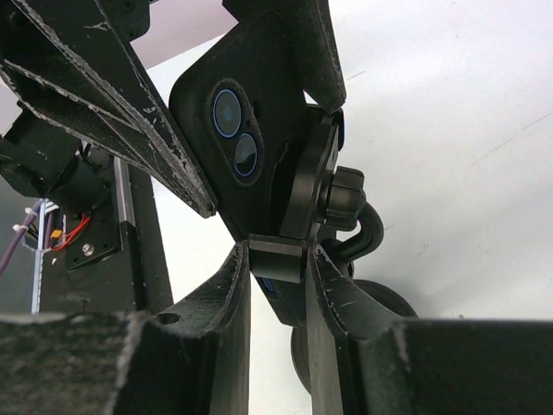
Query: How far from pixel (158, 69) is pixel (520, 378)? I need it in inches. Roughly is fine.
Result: Roughly 28 inches
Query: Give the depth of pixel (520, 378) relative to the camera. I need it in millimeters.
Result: Roughly 31 millimeters
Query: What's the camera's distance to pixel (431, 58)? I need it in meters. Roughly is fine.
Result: Roughly 0.49 meters
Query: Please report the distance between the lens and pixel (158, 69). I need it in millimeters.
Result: Roughly 653 millimeters
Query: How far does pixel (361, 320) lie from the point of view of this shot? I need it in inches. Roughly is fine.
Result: Roughly 3 inches
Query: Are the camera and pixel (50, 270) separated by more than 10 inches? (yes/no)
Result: Yes
